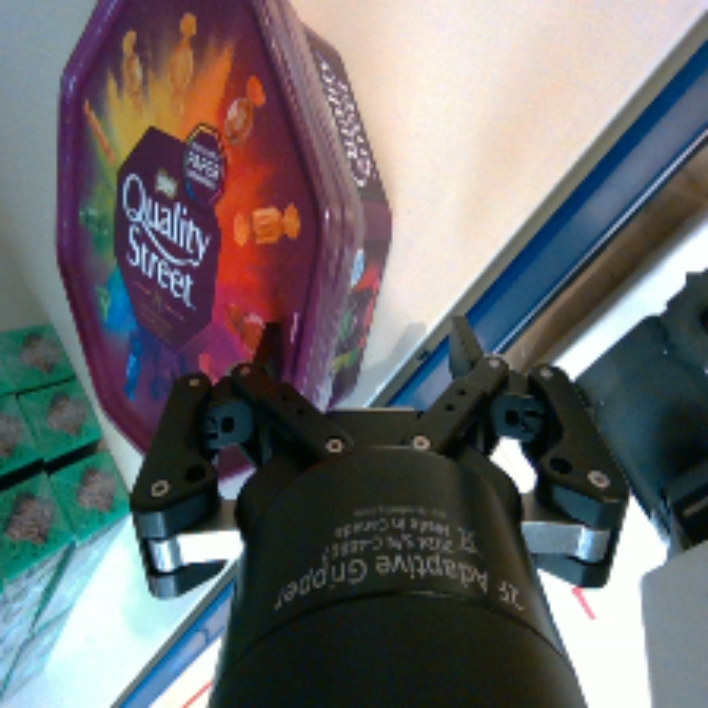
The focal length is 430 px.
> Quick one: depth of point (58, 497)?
Depth: 0.357 m.
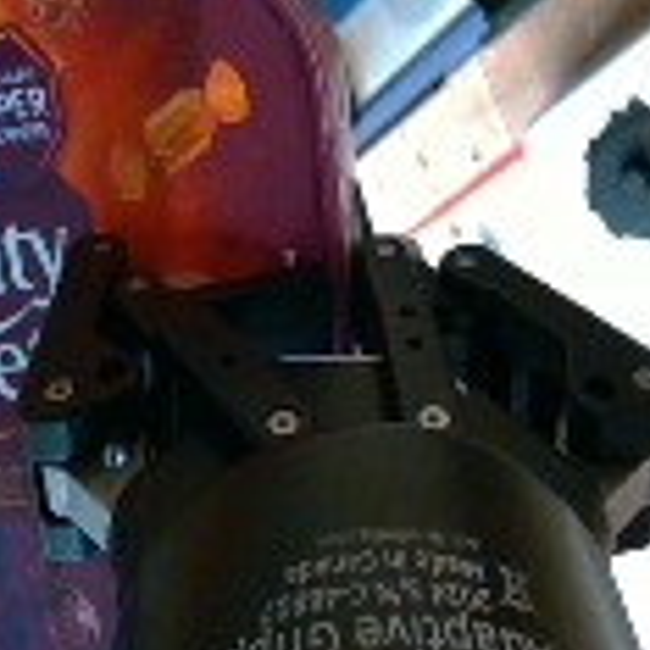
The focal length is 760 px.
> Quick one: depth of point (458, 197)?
Depth: 1.178 m.
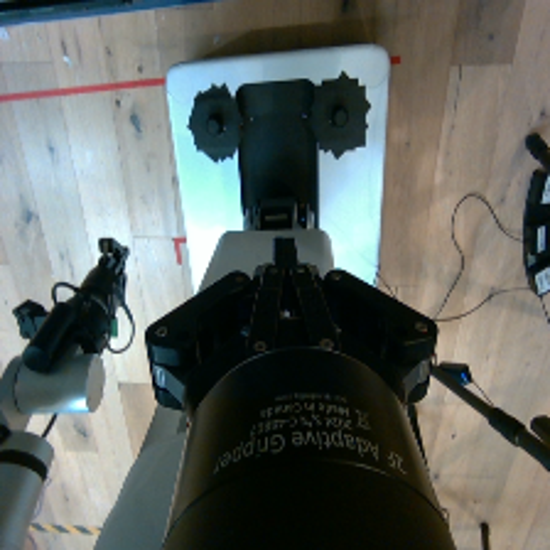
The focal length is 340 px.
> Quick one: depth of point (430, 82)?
Depth: 0.846 m.
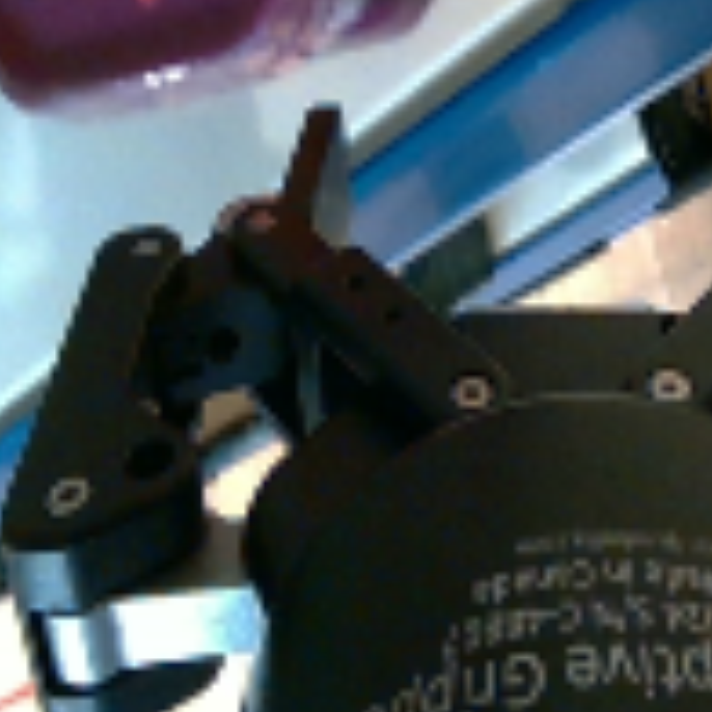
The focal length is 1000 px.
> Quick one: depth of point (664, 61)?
Depth: 0.258 m.
